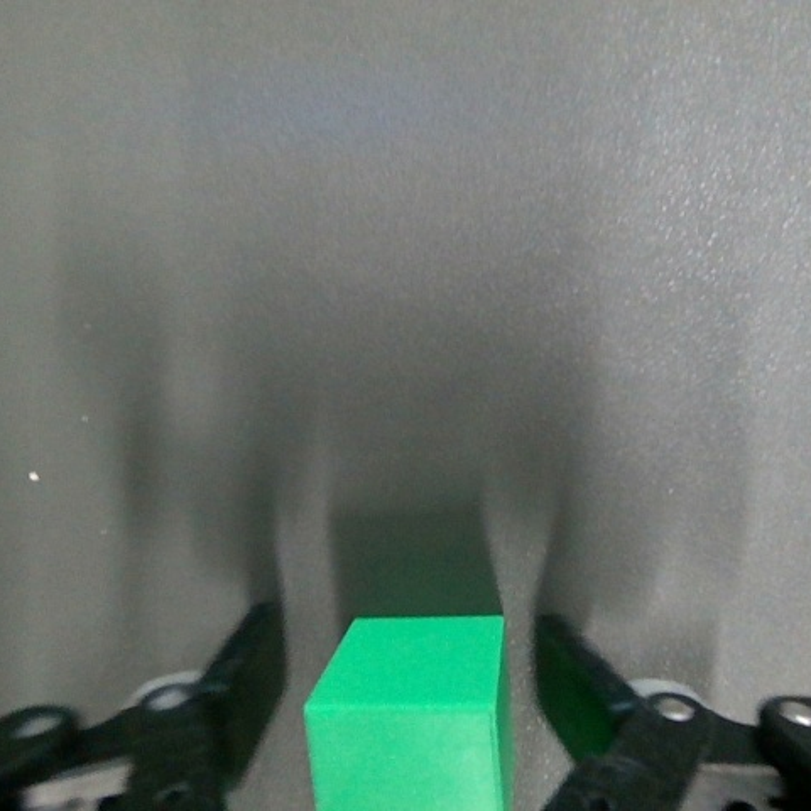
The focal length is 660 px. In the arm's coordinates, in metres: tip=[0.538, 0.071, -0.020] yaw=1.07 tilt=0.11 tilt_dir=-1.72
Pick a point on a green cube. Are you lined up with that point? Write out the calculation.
Green cube: at (409, 734)
Where the gripper would land: (413, 660)
Gap right in the picture ≈ 0.008 m
Gap up in the picture ≈ 0.012 m, ignoring height (the point only appears below the landing spot because of the viewpoint)
Picture right, in the arm's axes = (cos(yaw), sin(yaw)) = (cos(1.07), sin(1.07)) = (0.480, 0.877)
Picture up, in the arm's axes = (-sin(yaw), cos(yaw)) = (-0.877, 0.480)
Move = gap right × picture right + gap up × picture up = 0.008 × (0.480, 0.877) + 0.012 × (-0.877, 0.480) = (-0.007, 0.013) m
New position = tip + move = (0.538, 0.071) + (-0.007, 0.013) = (0.531, 0.084) m
Length of the move = √((-0.007)² + 0.013²) = 0.015 m
Lined up (within 0.02 m)? 0.015 < 0.02, so yes
